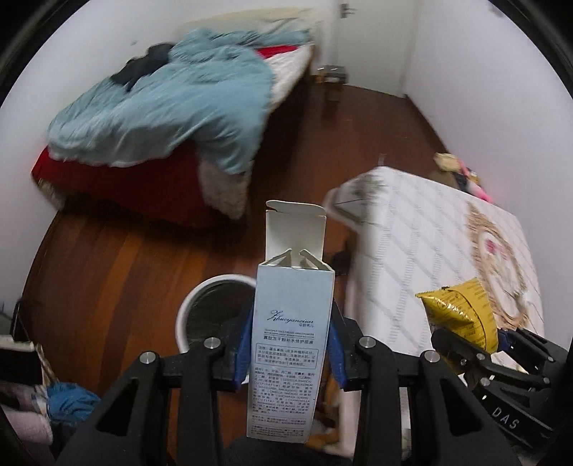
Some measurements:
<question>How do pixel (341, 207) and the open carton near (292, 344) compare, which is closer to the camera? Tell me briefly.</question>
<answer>It's the open carton near (292, 344).</answer>
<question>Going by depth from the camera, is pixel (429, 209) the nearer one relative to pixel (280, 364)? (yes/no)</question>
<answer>No.</answer>
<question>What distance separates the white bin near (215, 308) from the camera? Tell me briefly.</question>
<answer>Close to 0.540m.</answer>
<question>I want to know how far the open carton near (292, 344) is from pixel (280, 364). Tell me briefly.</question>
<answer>Around 0.010m, point to point.</answer>
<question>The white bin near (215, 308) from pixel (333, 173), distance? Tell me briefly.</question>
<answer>Just about 0.859m.</answer>
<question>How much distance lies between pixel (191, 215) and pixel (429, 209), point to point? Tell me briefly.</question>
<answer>Roughly 0.734m in a straight line.</answer>
